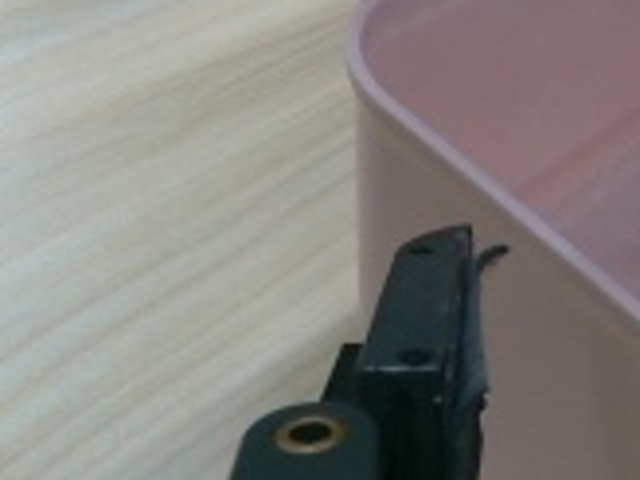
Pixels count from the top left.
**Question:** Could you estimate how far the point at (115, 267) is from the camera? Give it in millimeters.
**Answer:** Approximately 288 mm.

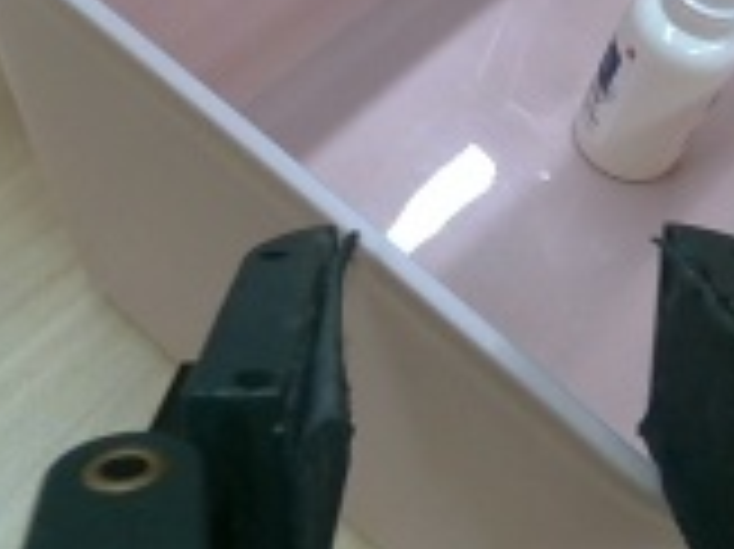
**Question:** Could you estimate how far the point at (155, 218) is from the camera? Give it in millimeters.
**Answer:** Approximately 163 mm.

